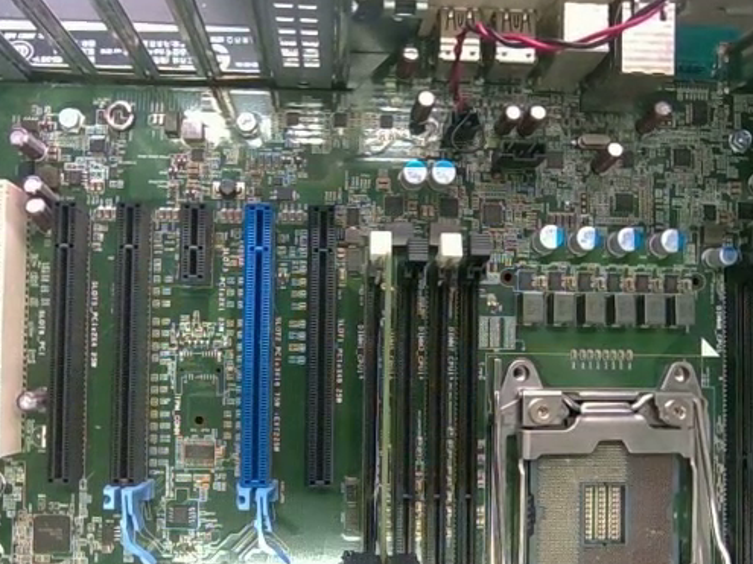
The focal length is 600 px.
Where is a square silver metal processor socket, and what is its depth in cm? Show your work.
Pixel: (606, 502)
Edges: (490, 508), (719, 514)
Apparent size = sqrt((719 - 490)**2 + (514 - 508)**2) = 229 px
Actual size ~ 7.8 cm
Depth = focal length * actual size / apparent size = 600 * 7.8 / 229 = 20.4 cm
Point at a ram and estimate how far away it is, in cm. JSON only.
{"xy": [387, 405], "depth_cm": 19.3}
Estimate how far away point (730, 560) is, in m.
0.201
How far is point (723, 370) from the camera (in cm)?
20.5
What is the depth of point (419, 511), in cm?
19.8
